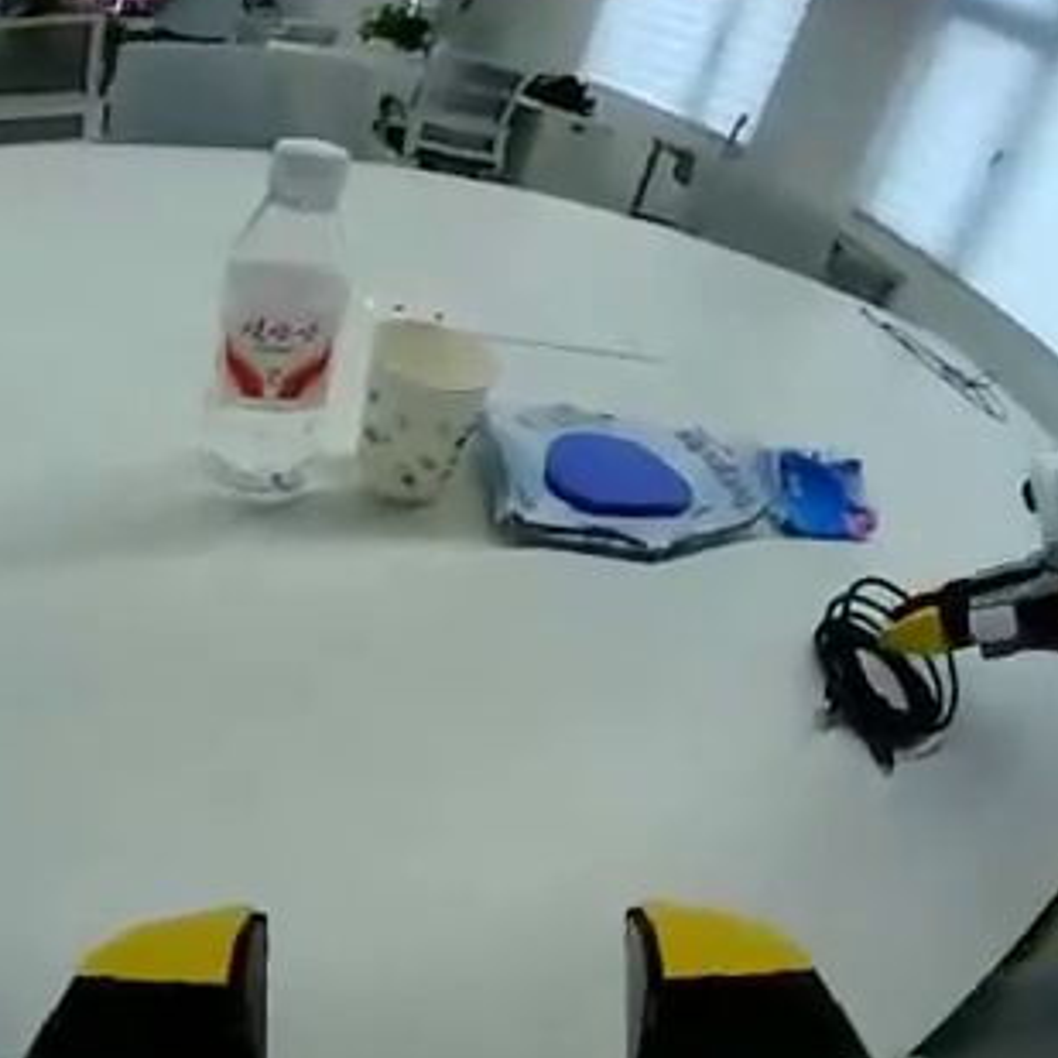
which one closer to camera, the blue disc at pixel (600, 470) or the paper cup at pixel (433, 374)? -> paper cup
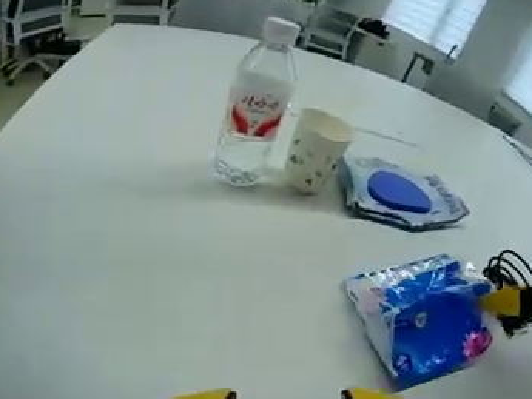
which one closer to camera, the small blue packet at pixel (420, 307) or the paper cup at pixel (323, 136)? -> small blue packet
